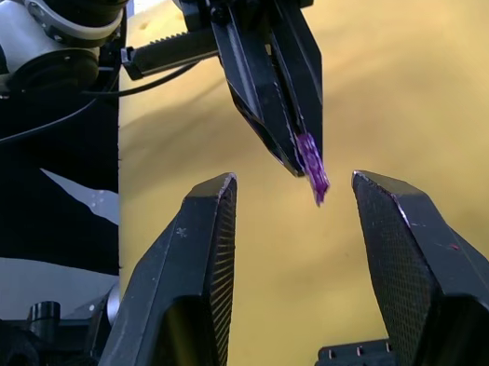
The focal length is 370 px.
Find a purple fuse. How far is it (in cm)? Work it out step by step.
Position in the image: (313, 163)
Edge pixels: (303, 134), (324, 198)
Size in the image = √((324 − 303)² + (198 − 134)²) = 67 px
True size ≈ 2.0 cm
Distance from the camera = focal length × true size ÷ size in the image = 370 × 2.0 ÷ 67 = 11.0 cm
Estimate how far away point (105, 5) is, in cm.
23.9
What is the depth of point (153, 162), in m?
0.346
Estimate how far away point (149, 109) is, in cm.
38.5
